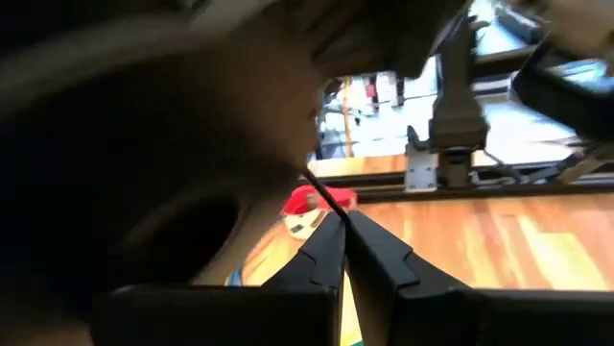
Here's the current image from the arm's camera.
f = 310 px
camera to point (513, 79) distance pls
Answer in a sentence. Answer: From the look of it, point (513, 79) is 3.9 in from the camera.
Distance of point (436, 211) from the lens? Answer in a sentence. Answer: Relative to the camera, point (436, 211) sits at a depth of 19.9 in.
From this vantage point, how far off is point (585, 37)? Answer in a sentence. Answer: Looking through the camera, point (585, 37) is about 2.9 in away.
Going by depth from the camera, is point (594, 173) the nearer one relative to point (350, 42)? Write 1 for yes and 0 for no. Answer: 0
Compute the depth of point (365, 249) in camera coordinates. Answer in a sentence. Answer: Relative to the camera, point (365, 249) sits at a depth of 3.0 in.
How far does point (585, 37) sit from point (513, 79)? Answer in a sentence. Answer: The vector from point (513, 79) to point (585, 37) has a length of 1.0 in.
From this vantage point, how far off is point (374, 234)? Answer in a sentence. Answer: The depth of point (374, 234) is 3.3 in.
